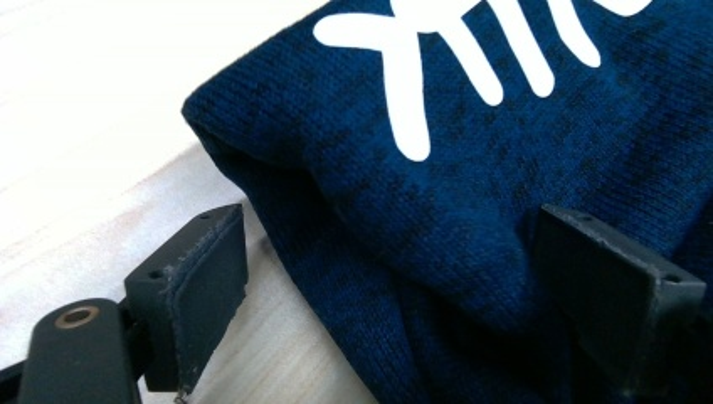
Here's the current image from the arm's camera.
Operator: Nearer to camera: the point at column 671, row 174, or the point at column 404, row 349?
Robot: The point at column 404, row 349
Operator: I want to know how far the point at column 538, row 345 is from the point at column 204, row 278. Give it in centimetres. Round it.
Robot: Approximately 7 centimeters
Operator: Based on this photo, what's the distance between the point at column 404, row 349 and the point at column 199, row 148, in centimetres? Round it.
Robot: Approximately 9 centimeters
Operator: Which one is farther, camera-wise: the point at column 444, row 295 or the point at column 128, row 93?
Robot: The point at column 128, row 93
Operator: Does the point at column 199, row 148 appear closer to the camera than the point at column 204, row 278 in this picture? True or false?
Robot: False
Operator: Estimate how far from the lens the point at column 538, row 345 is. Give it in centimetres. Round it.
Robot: Approximately 8 centimeters
